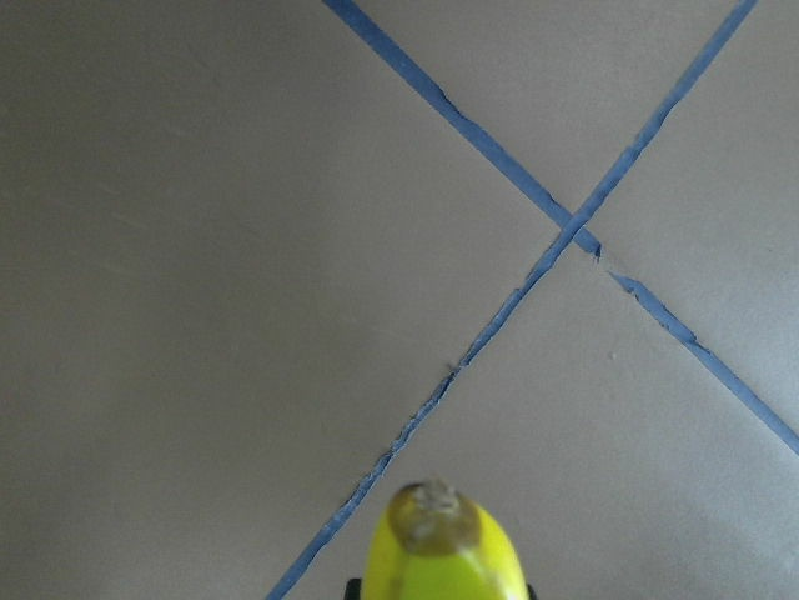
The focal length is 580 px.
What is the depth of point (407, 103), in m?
0.300
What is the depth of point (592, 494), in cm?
39.7
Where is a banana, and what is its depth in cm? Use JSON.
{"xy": [440, 549], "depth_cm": 15.6}
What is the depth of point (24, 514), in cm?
30.3
